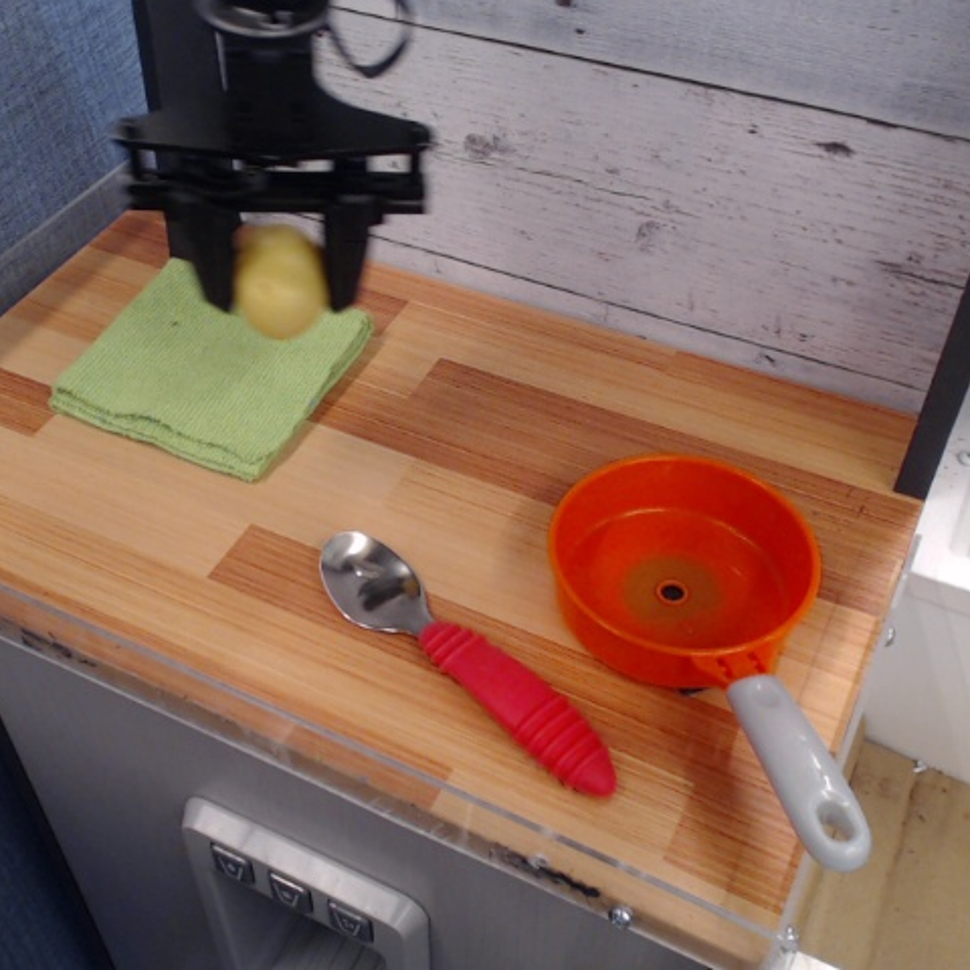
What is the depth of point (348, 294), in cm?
43.5
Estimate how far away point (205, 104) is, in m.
0.409
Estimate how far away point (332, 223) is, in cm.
41.1
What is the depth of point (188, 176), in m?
0.405
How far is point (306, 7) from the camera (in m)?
0.360
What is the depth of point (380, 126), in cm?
40.6
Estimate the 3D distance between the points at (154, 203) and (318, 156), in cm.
6.0
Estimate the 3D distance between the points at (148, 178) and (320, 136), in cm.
6.0
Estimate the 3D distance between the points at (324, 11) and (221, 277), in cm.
10.1
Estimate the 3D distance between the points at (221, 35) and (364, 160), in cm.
7.0
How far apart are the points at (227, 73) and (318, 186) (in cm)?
5.3
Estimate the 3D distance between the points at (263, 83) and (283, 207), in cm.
5.0
